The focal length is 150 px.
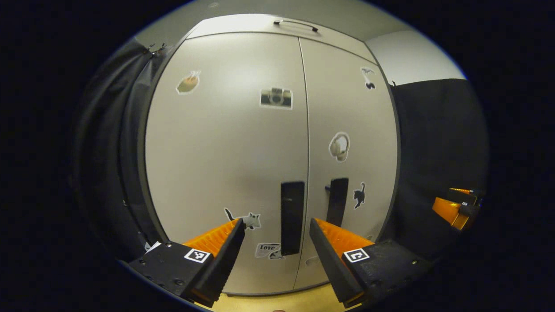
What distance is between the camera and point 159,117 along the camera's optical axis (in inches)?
5.58

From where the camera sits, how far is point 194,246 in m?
0.070

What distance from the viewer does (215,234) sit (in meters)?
0.098

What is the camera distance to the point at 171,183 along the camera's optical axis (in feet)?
0.496

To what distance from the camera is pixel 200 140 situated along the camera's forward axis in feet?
0.527

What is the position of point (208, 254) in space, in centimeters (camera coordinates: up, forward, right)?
(-7.0, 6.2, -4.4)

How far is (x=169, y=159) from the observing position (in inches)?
5.91

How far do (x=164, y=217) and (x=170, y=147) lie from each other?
12.2cm

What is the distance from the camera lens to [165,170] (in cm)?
14.9

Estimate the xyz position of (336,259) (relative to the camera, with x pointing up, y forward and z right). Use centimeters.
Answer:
(-7.4, 6.2, 3.7)

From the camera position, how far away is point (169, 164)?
15.0 cm

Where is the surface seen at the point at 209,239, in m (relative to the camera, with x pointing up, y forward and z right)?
(-0.077, 0.087, -0.055)

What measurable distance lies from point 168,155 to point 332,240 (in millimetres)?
216

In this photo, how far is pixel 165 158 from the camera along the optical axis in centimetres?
14.9

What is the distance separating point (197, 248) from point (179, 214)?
0.118 metres
